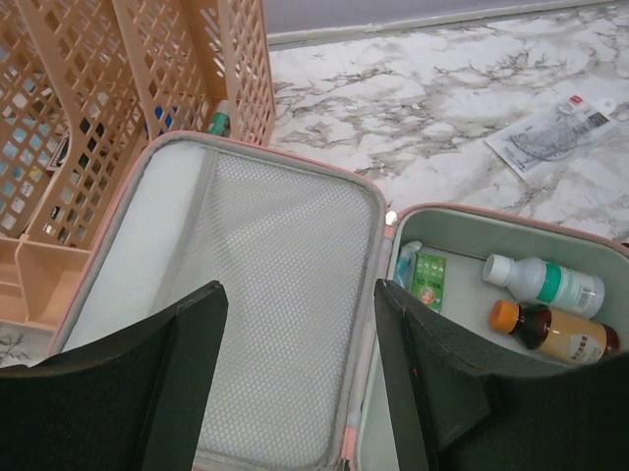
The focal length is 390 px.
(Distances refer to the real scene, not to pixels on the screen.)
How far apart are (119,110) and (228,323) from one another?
29.9 cm

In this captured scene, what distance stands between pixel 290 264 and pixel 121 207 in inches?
5.77

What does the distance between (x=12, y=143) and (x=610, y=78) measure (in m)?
0.759

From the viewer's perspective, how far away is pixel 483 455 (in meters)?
0.062

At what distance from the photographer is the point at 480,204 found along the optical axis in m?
0.449

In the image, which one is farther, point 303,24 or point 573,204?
point 303,24

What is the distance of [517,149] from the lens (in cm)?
48.1

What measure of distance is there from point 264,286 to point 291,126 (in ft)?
0.874

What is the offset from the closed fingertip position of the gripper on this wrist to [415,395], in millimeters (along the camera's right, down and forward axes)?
(31, 19, -56)

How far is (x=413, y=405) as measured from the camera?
0.094 meters

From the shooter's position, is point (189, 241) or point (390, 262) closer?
point (189, 241)

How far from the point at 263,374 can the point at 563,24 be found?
2.245 ft

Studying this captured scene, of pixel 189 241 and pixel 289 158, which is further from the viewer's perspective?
pixel 289 158

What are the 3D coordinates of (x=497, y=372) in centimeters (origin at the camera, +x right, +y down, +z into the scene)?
(2.9, 2.1, 6.2)

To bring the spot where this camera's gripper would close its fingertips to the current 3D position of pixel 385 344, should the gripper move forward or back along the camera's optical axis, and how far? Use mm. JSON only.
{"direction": "back", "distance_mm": 20}

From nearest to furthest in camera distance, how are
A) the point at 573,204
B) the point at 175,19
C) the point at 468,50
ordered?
the point at 175,19
the point at 573,204
the point at 468,50

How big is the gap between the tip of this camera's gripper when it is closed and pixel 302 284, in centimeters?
15.9

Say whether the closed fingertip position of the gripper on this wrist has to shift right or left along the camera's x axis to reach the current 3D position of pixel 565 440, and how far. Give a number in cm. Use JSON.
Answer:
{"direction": "right", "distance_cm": 3.5}

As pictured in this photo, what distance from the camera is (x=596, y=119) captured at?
0.505 m

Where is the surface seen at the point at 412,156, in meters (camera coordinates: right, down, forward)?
(0.117, -0.105, 0.478)

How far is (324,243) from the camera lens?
0.320 meters

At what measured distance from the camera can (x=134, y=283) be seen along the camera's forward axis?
0.962ft

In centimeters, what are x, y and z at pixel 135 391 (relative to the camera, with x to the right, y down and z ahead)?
(-3.6, 2.9, 7.4)

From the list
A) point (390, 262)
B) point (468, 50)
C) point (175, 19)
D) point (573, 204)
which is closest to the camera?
point (390, 262)

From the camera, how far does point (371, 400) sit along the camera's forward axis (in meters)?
0.350

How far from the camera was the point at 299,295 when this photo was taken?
30.4 centimetres

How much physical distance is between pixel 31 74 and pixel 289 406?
428 mm
